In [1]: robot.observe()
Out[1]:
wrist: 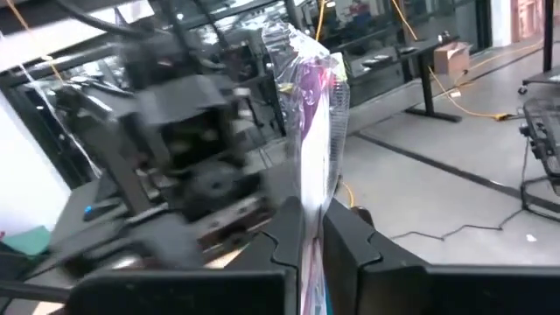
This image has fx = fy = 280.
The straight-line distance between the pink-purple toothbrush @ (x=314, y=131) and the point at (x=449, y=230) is 187cm.
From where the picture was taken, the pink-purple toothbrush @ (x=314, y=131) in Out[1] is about 9cm away.
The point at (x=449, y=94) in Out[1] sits 351cm from the camera.
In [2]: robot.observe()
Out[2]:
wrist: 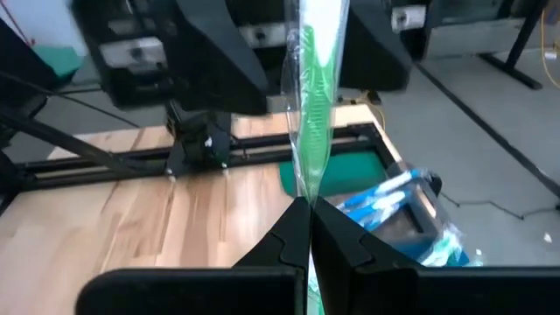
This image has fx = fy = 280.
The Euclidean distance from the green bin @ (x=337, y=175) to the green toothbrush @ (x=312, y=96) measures 46cm.
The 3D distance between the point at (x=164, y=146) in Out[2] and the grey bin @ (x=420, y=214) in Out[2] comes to 54cm.
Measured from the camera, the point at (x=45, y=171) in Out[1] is 299cm away.
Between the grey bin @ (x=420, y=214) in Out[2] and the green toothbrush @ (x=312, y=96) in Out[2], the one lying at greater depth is the grey bin.
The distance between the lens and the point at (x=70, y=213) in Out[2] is 51cm.
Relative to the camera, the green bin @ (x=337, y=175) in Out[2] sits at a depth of 54cm.
